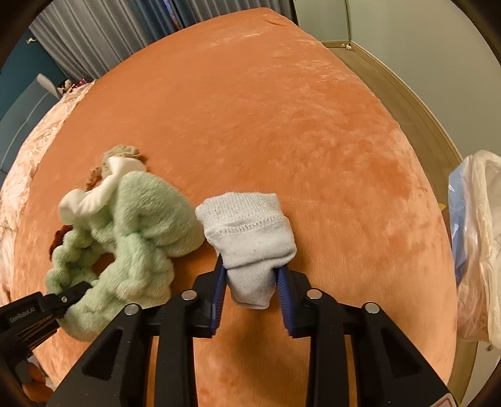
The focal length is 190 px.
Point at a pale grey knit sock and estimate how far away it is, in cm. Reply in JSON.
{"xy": [247, 228], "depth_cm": 10.3}
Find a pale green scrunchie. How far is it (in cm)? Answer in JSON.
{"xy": [147, 224], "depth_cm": 11.3}
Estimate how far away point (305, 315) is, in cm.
6.9
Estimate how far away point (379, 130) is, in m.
0.16
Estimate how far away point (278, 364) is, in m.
0.10
